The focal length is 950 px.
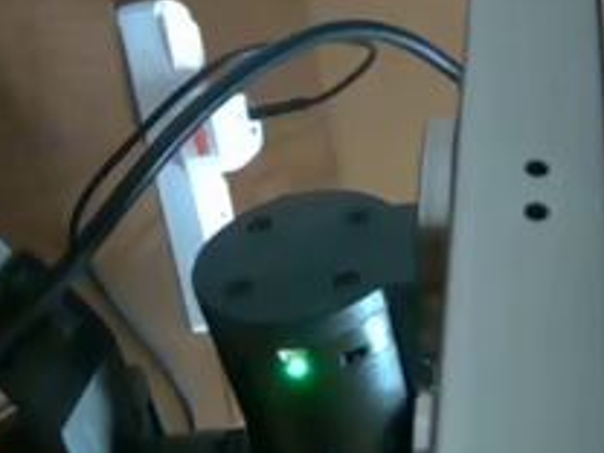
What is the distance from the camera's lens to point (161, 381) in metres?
0.581

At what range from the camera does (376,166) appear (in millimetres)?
1029

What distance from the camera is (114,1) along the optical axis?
0.613 meters

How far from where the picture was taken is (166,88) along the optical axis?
606 millimetres

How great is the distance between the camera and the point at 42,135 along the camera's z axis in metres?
0.513

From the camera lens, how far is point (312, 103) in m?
0.960

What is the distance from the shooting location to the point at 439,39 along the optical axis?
980 millimetres

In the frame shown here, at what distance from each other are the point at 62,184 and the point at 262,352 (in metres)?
0.320

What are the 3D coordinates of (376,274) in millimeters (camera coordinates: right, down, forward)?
(18, 11, 225)

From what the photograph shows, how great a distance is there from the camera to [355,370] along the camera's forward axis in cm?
22.6

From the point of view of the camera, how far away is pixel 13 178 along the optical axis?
48.1cm

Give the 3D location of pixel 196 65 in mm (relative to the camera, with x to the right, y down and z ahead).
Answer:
(-63, -100, 629)

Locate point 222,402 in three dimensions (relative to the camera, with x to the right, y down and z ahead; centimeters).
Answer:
(-5.2, 12.1, 65.8)

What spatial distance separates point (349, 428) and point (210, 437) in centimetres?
7.1
